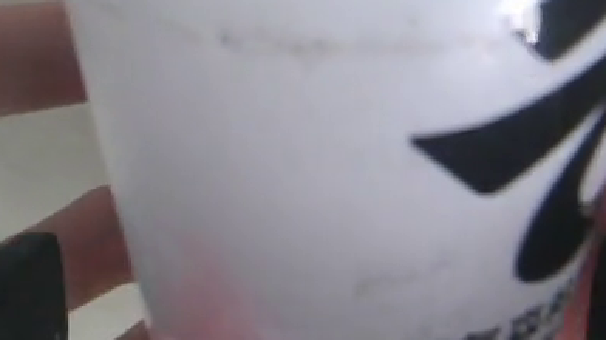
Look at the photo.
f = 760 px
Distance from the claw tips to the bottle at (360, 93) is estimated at 6.2 centimeters.
